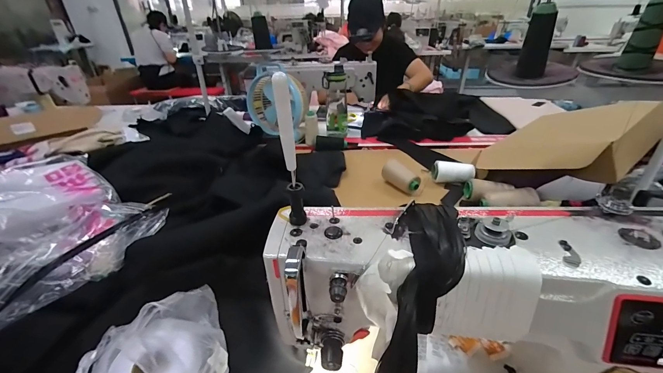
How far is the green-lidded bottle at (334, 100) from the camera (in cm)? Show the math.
Opposite edges: (335, 64), (336, 137)
Physical size ~ 25.7 cm
Apparent size = sqrt((336 - 335)**2 + (137 - 64)**2) = 73 px
Focal length ~ 300 px
Distance from the camera = focal length * physical size / apparent size = 300 * 25.7 / 73 = 105.6 cm
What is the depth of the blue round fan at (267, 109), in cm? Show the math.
Opposite edges: (277, 63), (277, 135)
Physical size ~ 25.5 cm
Apparent size = 135 - 63 = 72 px
Distance from the camera = focal length * physical size / apparent size = 300 * 25.5 / 72 = 106.2 cm
